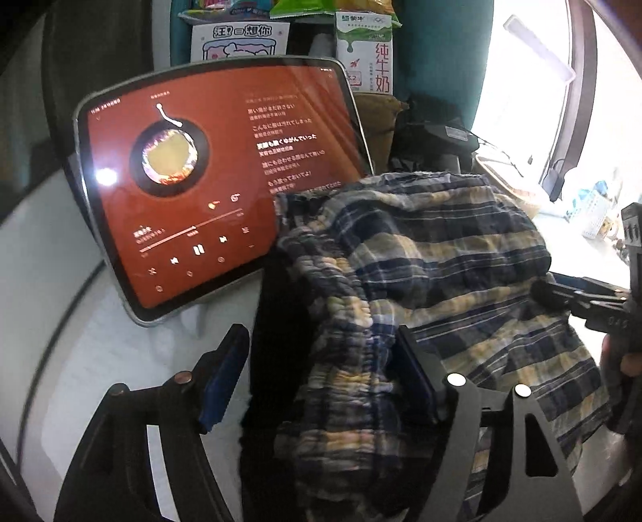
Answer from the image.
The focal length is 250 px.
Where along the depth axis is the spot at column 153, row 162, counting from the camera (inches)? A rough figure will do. 5 inches
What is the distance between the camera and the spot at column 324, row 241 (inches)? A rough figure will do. 4 inches
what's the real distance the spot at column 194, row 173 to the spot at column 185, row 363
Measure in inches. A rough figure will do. 5 inches
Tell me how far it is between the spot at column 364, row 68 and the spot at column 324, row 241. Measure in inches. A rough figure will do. 9 inches
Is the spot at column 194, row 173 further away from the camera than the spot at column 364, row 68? No
